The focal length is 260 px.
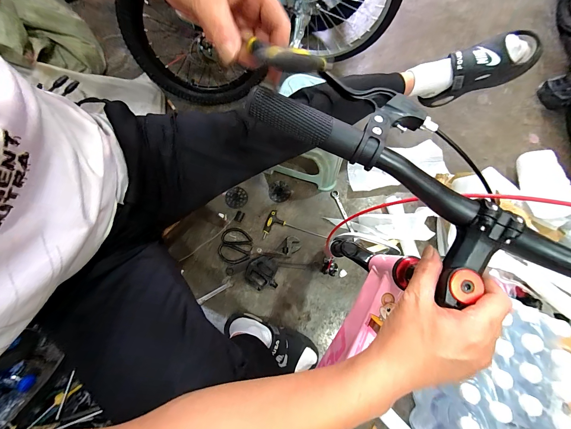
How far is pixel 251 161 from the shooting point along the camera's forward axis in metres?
0.594

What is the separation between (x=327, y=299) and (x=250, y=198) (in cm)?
41.2

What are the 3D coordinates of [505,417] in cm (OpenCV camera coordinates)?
(44.6, 41.1, 51.7)

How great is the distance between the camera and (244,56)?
0.263 metres

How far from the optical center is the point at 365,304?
0.438m

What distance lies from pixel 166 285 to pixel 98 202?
161 millimetres

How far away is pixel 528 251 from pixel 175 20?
0.947m

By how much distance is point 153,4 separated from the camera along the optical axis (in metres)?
0.697

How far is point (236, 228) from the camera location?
84.7 cm

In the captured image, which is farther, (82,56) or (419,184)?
(82,56)

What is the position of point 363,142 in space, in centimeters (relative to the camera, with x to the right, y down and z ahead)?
(7.4, -6.8, 24.3)

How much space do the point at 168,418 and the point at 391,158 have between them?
0.312 meters

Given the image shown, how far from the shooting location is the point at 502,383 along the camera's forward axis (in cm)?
53.8

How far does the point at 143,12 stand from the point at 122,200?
2.113 feet

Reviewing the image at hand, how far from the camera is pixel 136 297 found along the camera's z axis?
1.225ft

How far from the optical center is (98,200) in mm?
318

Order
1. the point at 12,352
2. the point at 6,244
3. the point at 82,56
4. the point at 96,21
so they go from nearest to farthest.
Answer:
the point at 6,244, the point at 12,352, the point at 82,56, the point at 96,21

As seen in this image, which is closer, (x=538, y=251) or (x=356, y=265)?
(x=538, y=251)

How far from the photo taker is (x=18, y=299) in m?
0.215

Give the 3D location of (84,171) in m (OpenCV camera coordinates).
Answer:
(-0.251, -0.054, 0.319)

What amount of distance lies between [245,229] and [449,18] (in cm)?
126.5

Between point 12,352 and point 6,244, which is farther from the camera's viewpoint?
point 12,352

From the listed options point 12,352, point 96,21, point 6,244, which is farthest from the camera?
point 96,21
